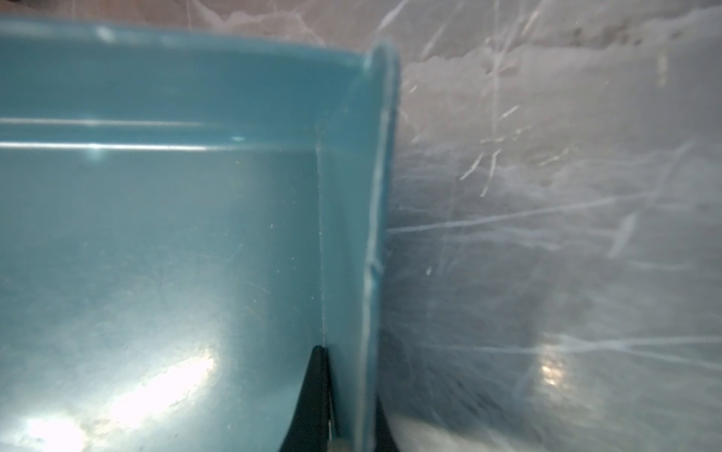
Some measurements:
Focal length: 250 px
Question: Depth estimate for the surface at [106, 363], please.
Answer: The image puts the surface at [106, 363] at a depth of 9.2 cm.

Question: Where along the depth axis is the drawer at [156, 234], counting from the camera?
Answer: The camera depth at the drawer at [156, 234] is 9.1 cm.

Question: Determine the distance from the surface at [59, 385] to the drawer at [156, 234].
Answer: The surface at [59, 385] and the drawer at [156, 234] are 6.2 cm apart.

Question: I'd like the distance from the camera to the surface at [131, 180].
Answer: The camera sees the surface at [131, 180] at a depth of 8.9 cm.

